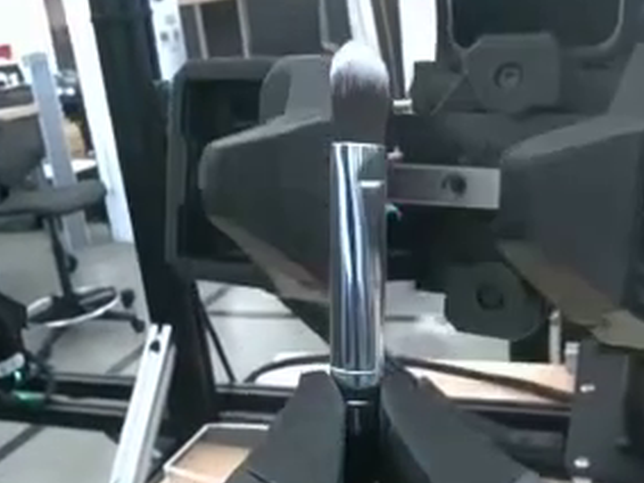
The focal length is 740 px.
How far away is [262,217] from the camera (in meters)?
0.159

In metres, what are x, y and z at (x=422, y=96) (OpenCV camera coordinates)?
(0.025, -0.036, 0.187)

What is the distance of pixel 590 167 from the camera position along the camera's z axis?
0.140 metres

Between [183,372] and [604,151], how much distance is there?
49.3 cm

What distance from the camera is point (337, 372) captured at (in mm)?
102

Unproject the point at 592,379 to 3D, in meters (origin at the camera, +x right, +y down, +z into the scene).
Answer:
(0.208, 0.107, 0.577)

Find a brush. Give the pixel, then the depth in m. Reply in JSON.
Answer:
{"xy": [353, 203], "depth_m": 0.100}

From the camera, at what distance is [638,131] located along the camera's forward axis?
0.449 ft

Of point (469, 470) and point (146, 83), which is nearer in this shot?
point (469, 470)

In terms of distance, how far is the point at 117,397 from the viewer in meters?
0.674

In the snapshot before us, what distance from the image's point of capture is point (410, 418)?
89 millimetres

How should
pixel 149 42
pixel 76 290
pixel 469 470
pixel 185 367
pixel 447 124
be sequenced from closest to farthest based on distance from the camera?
pixel 469 470 → pixel 447 124 → pixel 149 42 → pixel 185 367 → pixel 76 290

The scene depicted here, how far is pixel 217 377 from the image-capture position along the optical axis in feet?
2.032

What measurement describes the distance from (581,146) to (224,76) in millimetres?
98

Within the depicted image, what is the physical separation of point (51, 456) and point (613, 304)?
2.399m

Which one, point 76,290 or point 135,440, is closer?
point 135,440

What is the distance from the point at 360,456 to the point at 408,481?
18mm

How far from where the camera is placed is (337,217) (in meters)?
0.101
